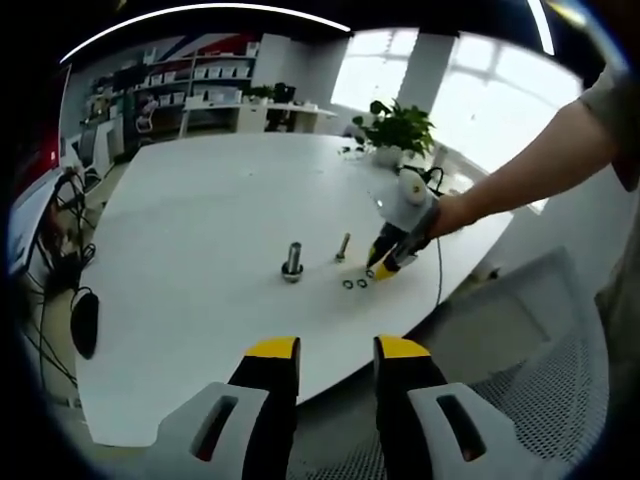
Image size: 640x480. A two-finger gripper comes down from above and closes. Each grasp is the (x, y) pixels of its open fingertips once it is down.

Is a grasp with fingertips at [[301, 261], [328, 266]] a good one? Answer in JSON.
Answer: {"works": false, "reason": "finger_hits_object"}

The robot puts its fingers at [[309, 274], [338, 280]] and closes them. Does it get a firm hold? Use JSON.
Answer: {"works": false, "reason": "misses"}

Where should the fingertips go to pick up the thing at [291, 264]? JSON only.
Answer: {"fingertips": [[276, 265], [309, 256]]}

